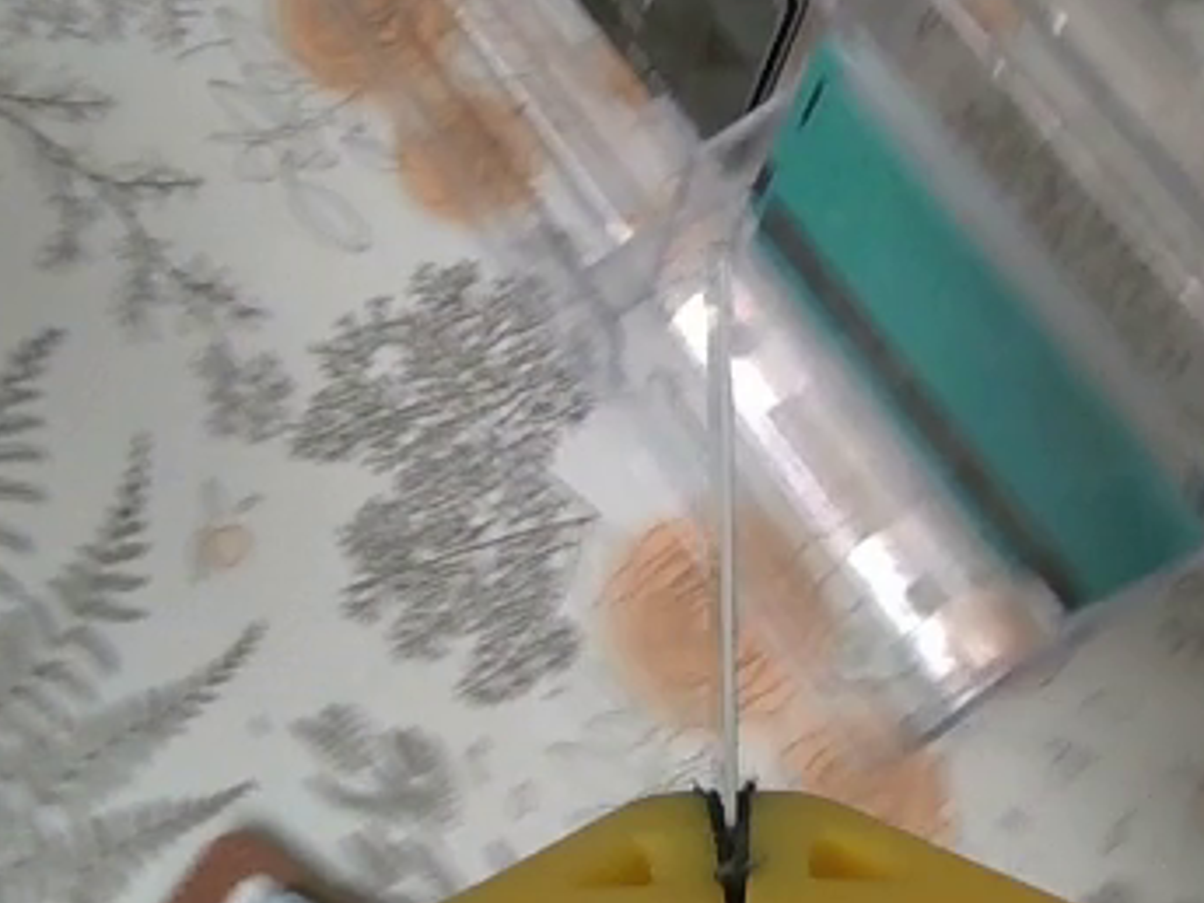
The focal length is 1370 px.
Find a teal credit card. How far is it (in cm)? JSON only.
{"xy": [1041, 456], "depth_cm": 21.1}
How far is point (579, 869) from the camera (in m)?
0.079
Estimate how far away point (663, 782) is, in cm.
24.5
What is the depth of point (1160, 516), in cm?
19.4
